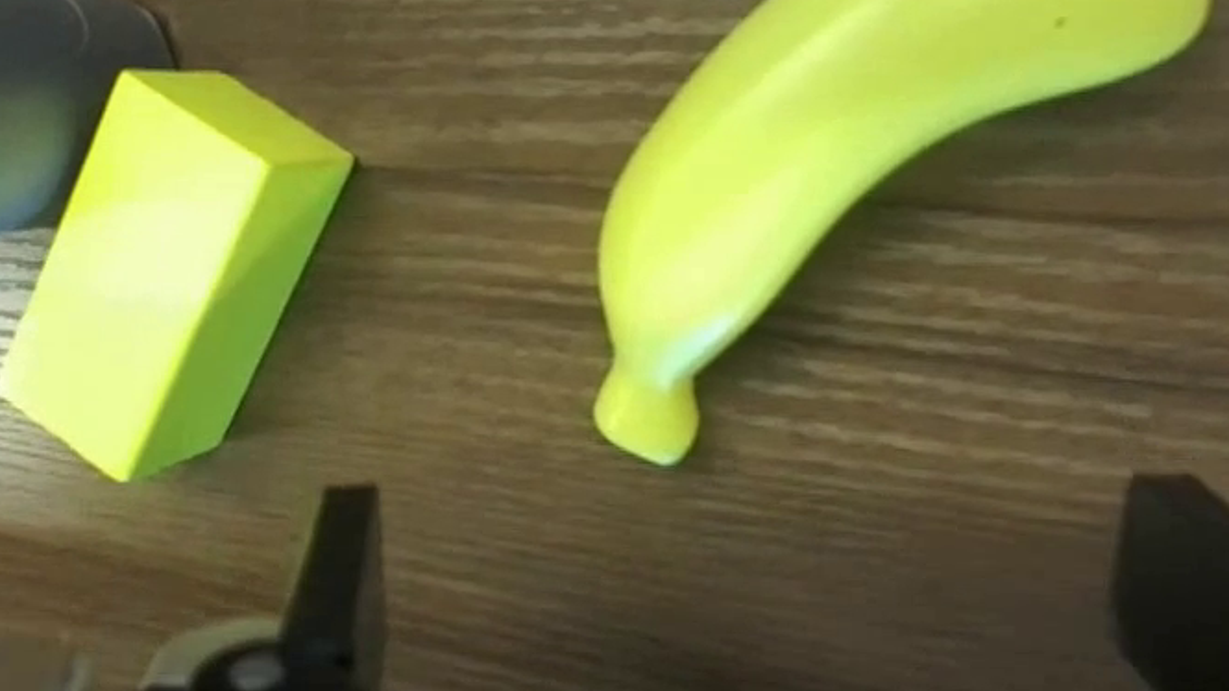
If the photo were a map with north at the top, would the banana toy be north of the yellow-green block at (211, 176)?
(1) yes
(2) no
(1)

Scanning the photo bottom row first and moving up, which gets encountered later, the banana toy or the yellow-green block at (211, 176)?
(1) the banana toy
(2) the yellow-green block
(1)

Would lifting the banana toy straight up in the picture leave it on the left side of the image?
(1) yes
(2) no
(2)

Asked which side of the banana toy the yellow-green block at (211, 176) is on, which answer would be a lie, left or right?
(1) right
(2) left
(1)

